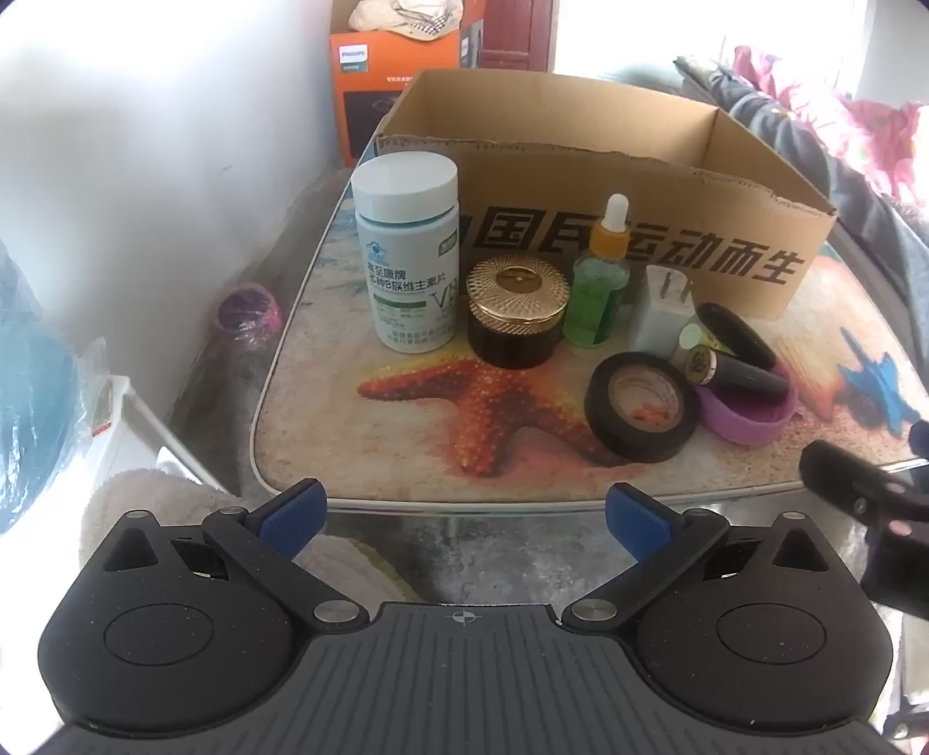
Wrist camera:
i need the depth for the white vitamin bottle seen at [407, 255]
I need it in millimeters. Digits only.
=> 196
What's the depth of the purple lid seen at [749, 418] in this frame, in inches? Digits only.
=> 8.0
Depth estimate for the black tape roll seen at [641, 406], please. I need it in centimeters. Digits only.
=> 22.4
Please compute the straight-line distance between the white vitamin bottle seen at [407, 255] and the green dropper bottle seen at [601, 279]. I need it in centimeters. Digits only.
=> 10.1
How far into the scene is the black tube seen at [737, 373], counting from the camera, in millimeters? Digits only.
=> 196
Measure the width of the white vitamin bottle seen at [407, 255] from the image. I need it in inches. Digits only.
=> 1.9
